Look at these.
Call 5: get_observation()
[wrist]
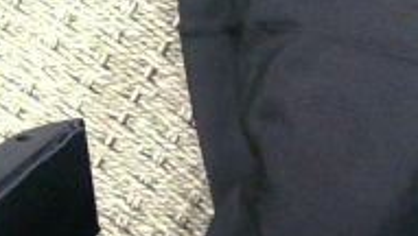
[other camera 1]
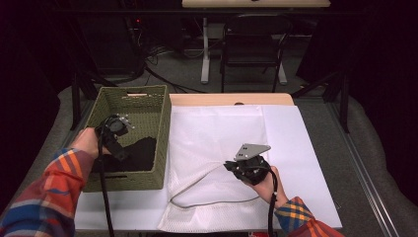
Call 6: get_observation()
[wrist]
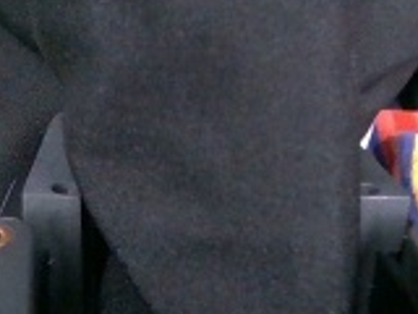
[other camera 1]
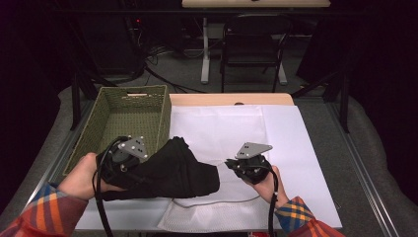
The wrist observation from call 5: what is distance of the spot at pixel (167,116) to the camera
219 millimetres
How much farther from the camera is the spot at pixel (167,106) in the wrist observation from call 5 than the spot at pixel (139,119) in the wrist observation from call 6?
138 millimetres
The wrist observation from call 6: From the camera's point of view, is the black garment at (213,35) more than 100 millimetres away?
no
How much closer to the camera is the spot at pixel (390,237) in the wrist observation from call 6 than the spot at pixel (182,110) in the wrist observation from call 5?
131 millimetres
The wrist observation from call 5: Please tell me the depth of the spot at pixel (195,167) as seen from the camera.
217 millimetres
